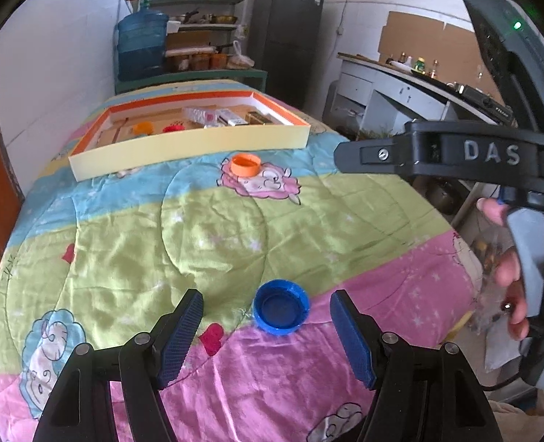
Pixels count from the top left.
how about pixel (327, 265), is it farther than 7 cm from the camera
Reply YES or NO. YES
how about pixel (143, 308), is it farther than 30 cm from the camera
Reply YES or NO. NO
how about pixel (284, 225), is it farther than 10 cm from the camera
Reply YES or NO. YES
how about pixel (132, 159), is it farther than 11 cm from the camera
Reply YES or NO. YES
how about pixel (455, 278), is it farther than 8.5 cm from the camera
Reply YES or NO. YES
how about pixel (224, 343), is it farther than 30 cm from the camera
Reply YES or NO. NO
